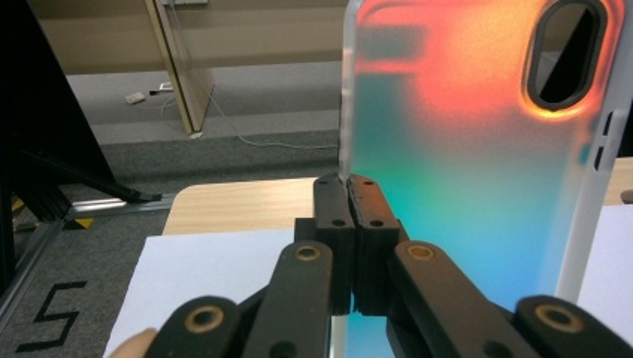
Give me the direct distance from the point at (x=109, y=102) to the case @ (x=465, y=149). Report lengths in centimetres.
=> about 225.8 centimeters
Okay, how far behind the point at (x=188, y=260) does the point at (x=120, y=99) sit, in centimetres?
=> about 166.4 centimeters
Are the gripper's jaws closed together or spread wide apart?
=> Closed together
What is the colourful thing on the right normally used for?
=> It is normally used to protect a phone from knocks and scratches.
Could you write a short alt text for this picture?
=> A black robotic gripper in front of a translucent, multicoloured phone case above a table with white paper on it.
